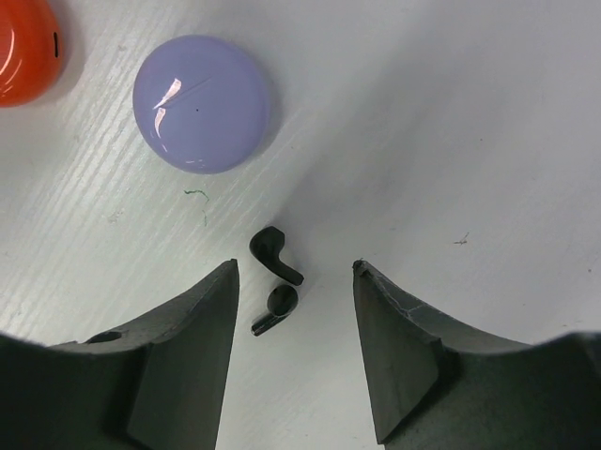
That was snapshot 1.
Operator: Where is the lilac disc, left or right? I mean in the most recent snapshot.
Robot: left
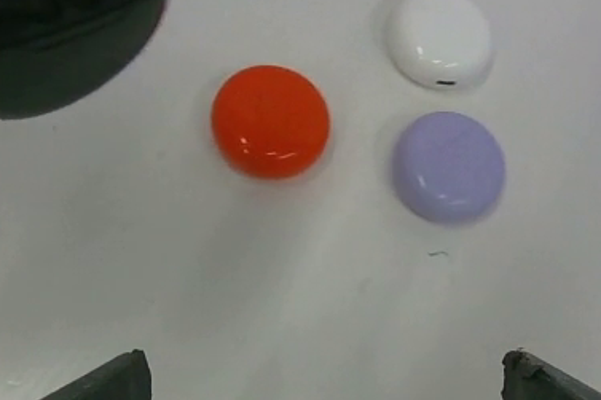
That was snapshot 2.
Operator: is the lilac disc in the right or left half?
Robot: right
